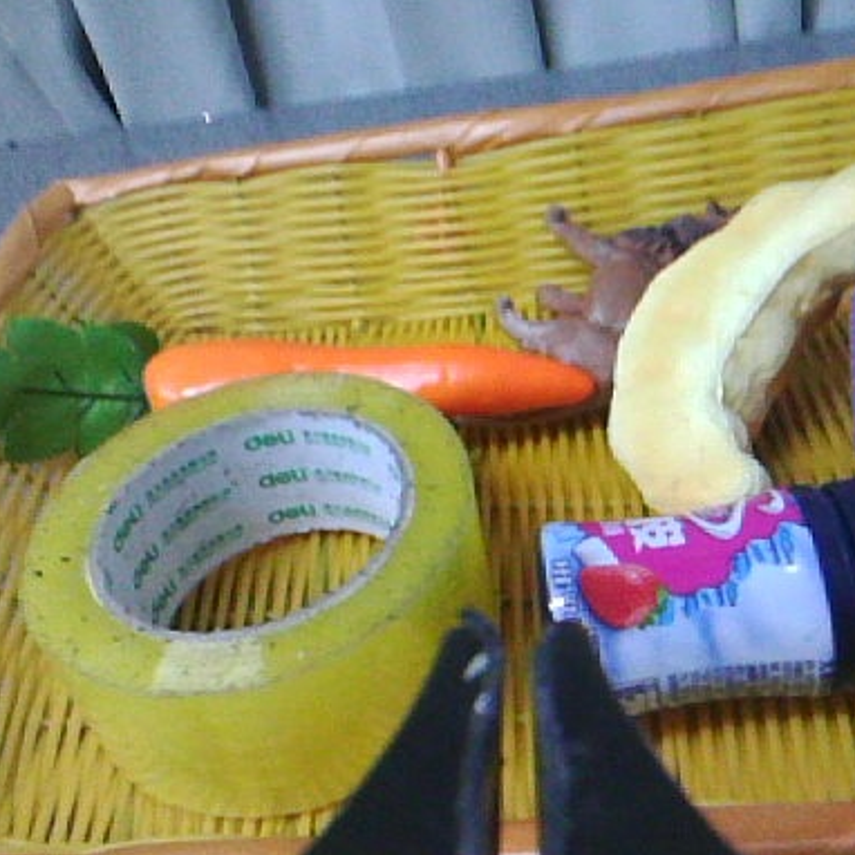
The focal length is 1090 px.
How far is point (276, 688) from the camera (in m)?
0.232
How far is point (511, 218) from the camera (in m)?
0.405
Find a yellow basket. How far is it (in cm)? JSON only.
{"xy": [739, 768], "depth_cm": 25.3}
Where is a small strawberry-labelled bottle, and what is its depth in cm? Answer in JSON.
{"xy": [730, 592], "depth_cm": 24.0}
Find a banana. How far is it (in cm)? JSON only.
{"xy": [739, 330], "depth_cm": 31.0}
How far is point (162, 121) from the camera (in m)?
0.624
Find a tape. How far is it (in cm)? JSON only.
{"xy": [258, 587], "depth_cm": 32.2}
